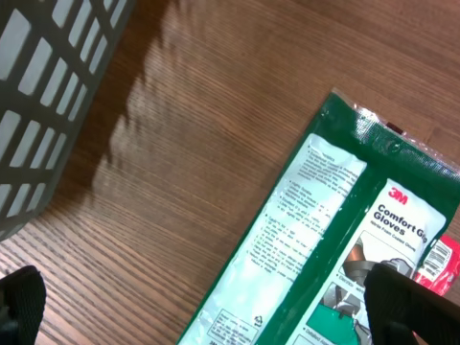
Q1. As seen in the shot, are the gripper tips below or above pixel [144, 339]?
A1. Above.

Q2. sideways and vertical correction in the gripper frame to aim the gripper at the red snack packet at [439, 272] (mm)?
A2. Right by 188 mm and down by 109 mm.

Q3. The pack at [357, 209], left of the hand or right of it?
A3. Right.

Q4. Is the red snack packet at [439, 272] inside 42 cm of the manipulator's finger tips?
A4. Yep.

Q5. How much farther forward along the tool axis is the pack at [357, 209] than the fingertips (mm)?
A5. 136 mm.

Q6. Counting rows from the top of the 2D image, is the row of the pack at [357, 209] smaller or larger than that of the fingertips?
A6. Smaller.

